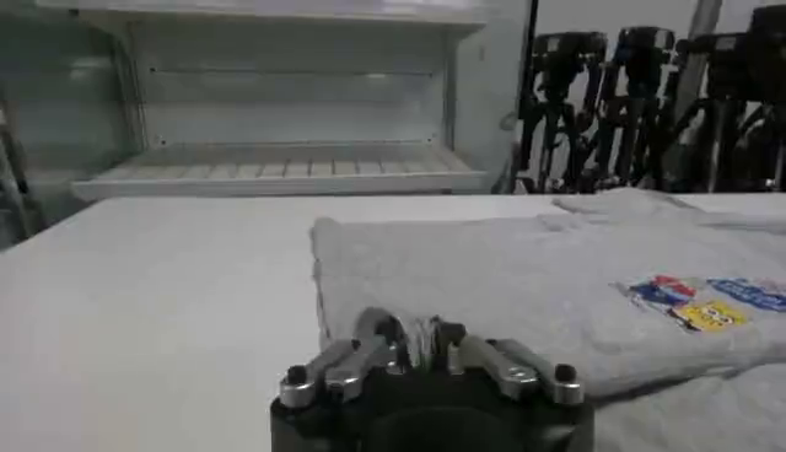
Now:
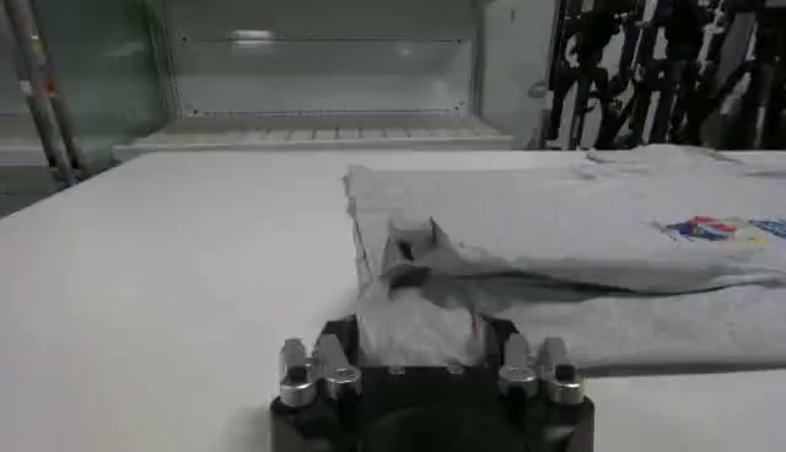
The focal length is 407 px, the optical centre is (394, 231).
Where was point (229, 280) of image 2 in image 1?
[178, 367]
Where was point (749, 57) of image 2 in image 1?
[702, 94]
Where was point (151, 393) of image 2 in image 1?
out of view
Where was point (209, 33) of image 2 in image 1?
[179, 64]
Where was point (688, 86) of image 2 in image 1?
[648, 121]
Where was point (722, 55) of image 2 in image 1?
[678, 92]
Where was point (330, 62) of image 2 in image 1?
[303, 93]
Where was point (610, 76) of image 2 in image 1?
[576, 112]
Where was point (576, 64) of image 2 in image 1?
[544, 100]
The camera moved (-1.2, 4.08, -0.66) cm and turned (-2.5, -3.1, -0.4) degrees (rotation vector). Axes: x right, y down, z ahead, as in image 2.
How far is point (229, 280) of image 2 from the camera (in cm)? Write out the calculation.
Match in image 1: (178, 367)
Lens distortion: small
Without the rotation = (178, 367) rotated by (2.5, 3.1, 0.4) degrees = (207, 343)
Shift in y = 343 - 280 = 63 px
Pixels from centre = 343 - 231 = 112 px
Depth = (focal length * move down - pixels from centre * move ahead) / shift = (407 * 4.08 - 112 * (-0.66)) / 63 = (1660.56 - (-73.92)) / 63 = 1734.48 / 63 = 27.5 cm
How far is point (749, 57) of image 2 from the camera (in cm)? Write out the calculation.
Match in image 1: (702, 94)
Lens distortion: small
Without the rotation = (702, 94) rotated by (2.5, 3.1, 0.4) degrees = (745, 70)
Shift in y = 70 - 57 = 13 px
Pixels from centre = 70 - 231 = -161 px
Depth = (focal length * move down - pixels from centre * move ahead) / shift = (407 * 4.08 - (-161) * (-0.66)) / 13 = (1660.56 - 106.26) / 13 = 1554.3 / 13 = 119.6 cm
